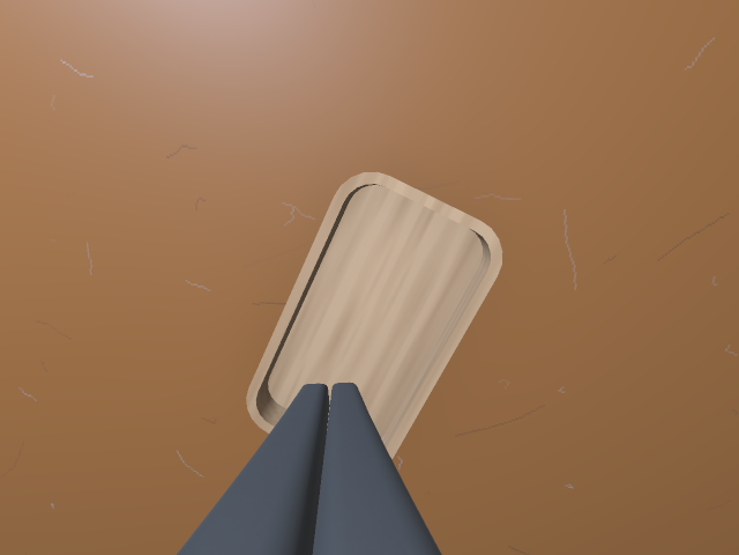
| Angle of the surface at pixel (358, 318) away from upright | 90 degrees |
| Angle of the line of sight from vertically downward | 13 degrees |
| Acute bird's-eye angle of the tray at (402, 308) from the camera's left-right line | 64 degrees |
